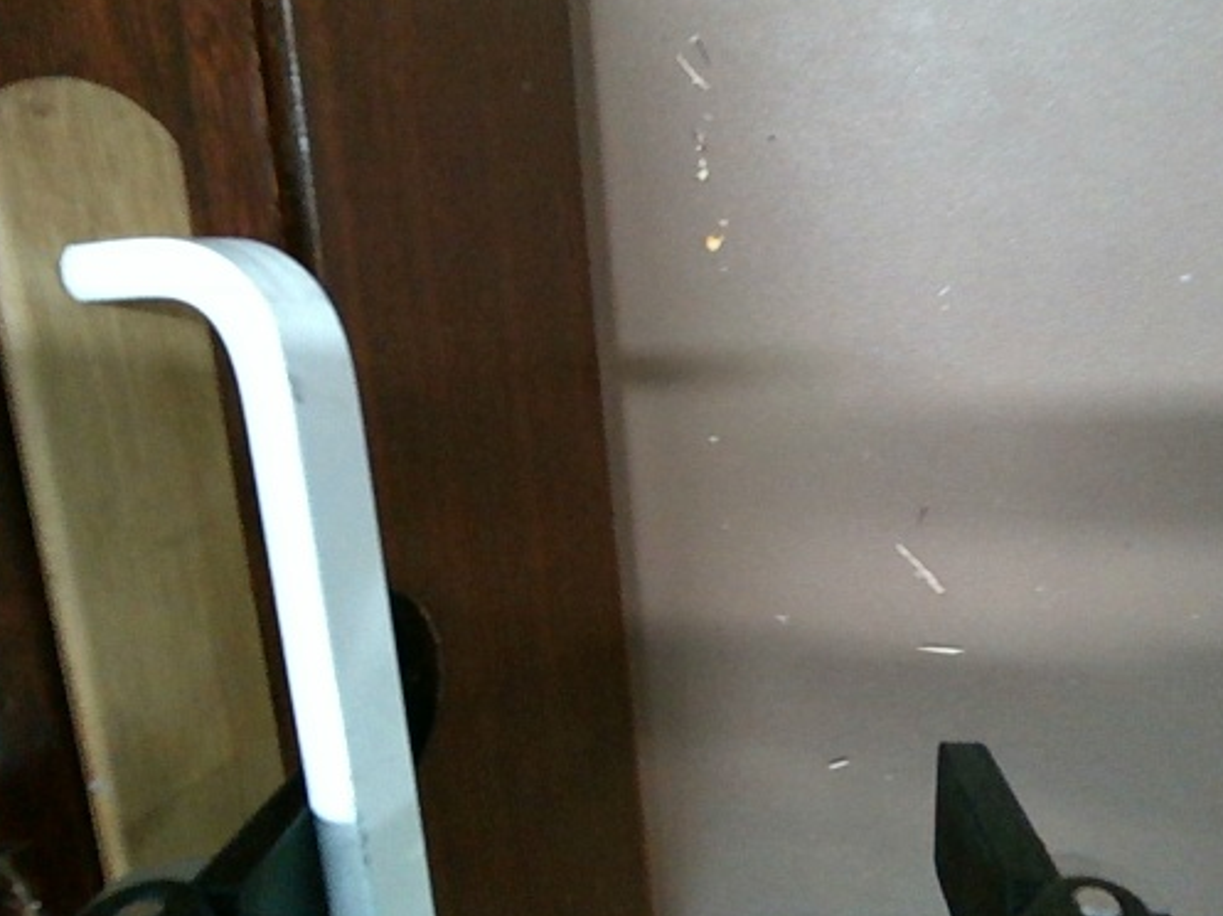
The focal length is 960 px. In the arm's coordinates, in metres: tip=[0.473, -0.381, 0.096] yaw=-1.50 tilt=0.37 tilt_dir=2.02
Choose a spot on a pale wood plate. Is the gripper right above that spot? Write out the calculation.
Pale wood plate: at (109, 518)
Where the gripper would land: (809, 551)
Offset right in the image ≈ -0.059 m
Offset up in the image ≈ 0.054 m
Image right, in the arm's axes = (cos(yaw), sin(yaw)) = (cos(-1.50), sin(-1.50)) = (0.071, -0.997)
Image up, in the arm's axes = (-sin(yaw), cos(yaw)) = (0.997, 0.071)
Move = offset right * image right + offset up * image up = -0.059 * (0.071, -0.997) + 0.054 * (0.997, 0.071) = (0.050, 0.063) m
Target = tip + move = (0.473, -0.381) + (0.050, 0.063) = (0.523, -0.318) m
Distance to move = sqrt(0.050^2 + 0.063^2) = 0.080 m
Lined up (within 0.02 m)? 0.080 >= 0.02, so no
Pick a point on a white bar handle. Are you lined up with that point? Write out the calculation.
White bar handle: at (345, 616)
Where the gripper would land: (809, 551)
Offset right in the image ≈ -0.023 m
Offset up in the image ≈ 0.044 m, after correcting for the viewing angle (in raw pixels, the point is below the landing spot)
Image right, in the arm's axes = (cos(yaw), sin(yaw)) = (cos(-1.50), sin(-1.50)) = (0.071, -0.997)
Image up, in the arm's axes = (-sin(yaw), cos(yaw)) = (0.997, 0.071)
Move = offset right * image right + offset up * image up = -0.023 * (0.071, -0.997) + 0.044 * (0.997, 0.071) = (0.042, 0.026) m
Target = tip + move = (0.473, -0.381) + (0.042, 0.026) = (0.515, -0.355) m
Distance to move = sqrt(0.042^2 + 0.026^2) = 0.049 m
Lined up (within 0.02 m)? 0.049 >= 0.02, so no
